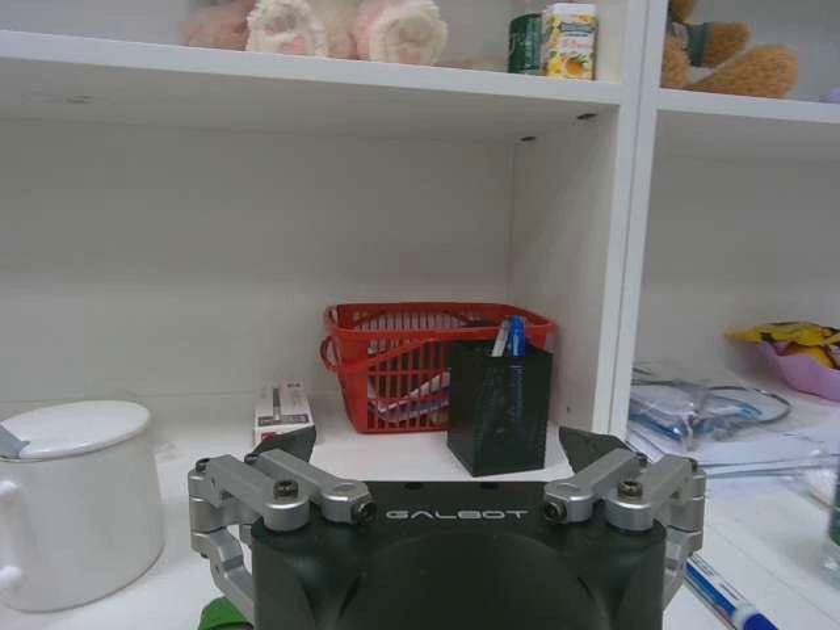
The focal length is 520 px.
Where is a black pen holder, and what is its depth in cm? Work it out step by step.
Position in the image: (499, 408)
Edges: (451, 408), (548, 410)
Span in pixels = sqrt((548 - 451)**2 + (410 - 408)**2) = 97 px
Real span ~ 8.9 cm
Depth = focal length * real span / span in pixels = 520 * 8.9 / 97 = 47.7 cm
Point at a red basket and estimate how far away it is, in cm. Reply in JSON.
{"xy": [406, 361], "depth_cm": 51.7}
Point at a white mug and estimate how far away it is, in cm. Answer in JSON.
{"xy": [74, 499], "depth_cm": 27.9}
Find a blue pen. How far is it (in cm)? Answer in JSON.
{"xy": [719, 597], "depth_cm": 29.4}
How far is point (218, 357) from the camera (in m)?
0.65
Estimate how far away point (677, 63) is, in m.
0.49
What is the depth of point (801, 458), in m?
0.48
